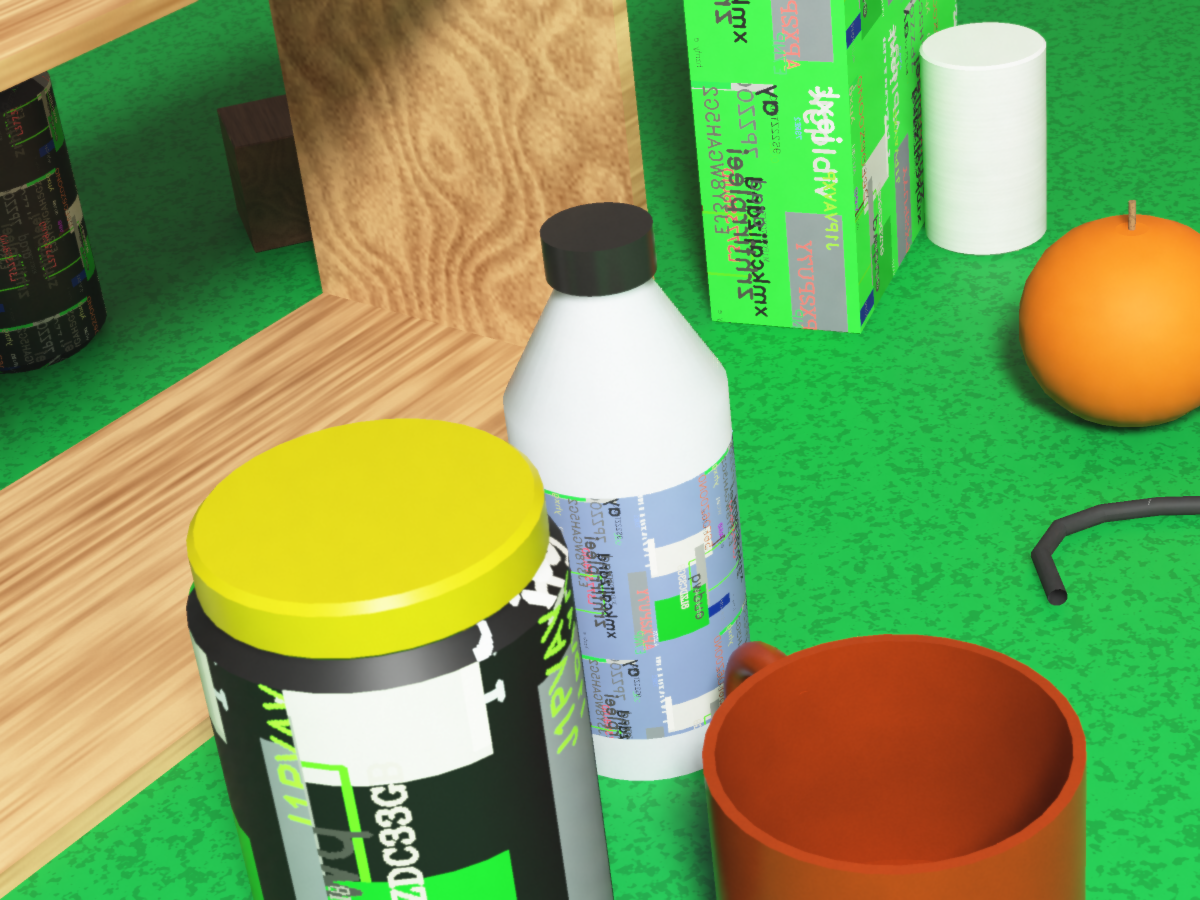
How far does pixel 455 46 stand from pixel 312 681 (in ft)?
1.243

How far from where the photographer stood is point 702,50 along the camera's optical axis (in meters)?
0.828

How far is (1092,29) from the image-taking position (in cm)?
111.1

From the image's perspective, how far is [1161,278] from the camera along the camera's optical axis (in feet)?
2.446

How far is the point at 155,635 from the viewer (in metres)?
0.726

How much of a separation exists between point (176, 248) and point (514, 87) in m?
0.252

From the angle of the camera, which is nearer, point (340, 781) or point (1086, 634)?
point (340, 781)

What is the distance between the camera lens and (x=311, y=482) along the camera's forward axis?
0.529 m

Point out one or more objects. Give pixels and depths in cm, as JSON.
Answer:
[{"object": "bottle", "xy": [634, 488], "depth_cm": 59.9}, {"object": "cylinder", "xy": [984, 138], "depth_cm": 88.5}]

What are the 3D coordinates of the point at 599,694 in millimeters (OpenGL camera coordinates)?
(0, -69, -637)

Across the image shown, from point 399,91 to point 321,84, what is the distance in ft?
0.135

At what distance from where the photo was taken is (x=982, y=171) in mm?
892

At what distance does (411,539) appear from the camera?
503 millimetres

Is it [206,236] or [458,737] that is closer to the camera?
[458,737]

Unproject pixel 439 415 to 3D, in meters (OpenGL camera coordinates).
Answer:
(-0.059, 0.013, -0.831)

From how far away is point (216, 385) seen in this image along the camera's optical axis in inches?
34.21

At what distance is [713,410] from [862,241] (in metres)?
0.268

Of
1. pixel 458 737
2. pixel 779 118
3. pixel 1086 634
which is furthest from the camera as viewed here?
pixel 779 118
